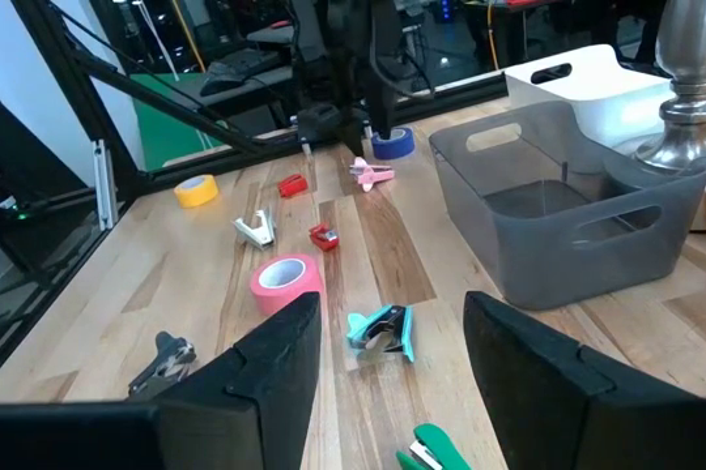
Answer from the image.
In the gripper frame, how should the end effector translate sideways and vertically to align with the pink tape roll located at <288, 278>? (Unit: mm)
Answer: left: 75mm, then down: 116mm
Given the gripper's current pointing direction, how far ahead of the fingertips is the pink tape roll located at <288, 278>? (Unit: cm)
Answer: 25.0cm
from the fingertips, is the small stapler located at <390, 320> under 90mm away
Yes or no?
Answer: no
